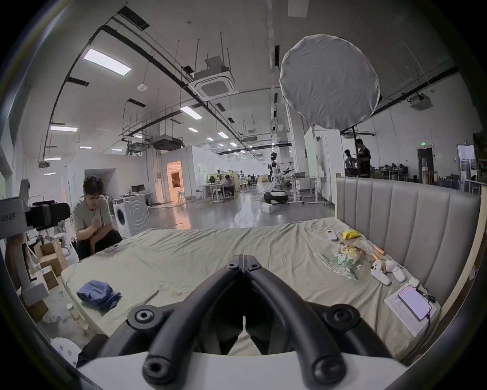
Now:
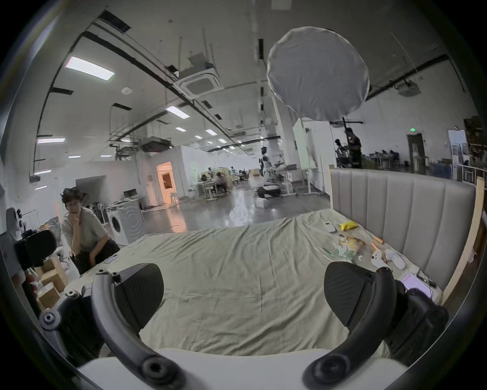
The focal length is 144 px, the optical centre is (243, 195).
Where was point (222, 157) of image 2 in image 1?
[232, 160]
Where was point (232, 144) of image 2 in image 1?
[243, 148]
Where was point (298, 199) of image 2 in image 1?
[304, 207]
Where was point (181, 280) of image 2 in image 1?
[178, 274]
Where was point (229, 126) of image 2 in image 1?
[241, 131]
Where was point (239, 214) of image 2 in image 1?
[244, 218]
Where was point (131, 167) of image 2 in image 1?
[141, 163]
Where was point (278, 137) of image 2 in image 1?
[289, 144]
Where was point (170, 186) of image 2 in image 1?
[178, 185]
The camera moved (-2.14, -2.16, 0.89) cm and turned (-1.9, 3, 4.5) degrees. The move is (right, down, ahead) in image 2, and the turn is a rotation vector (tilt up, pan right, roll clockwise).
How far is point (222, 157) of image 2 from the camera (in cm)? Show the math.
Same point in image 1: (232, 160)
Lens distortion: small
With the camera's turn undone = (232, 160) rotated by (1.9, -3, -4.5) degrees = (221, 156)
Parallax in x = 221 - 222 = -1 px, too small to triangulate
Depth ≈ 781.2 cm
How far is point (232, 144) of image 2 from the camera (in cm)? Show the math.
Same point in image 1: (243, 148)
Lens distortion: small
With the camera's turn undone = (243, 148) rotated by (1.9, -3, -4.5) degrees = (231, 143)
Parallax in x = 231 - 232 = -1 px, too small to triangulate
Depth ≈ 781.4 cm
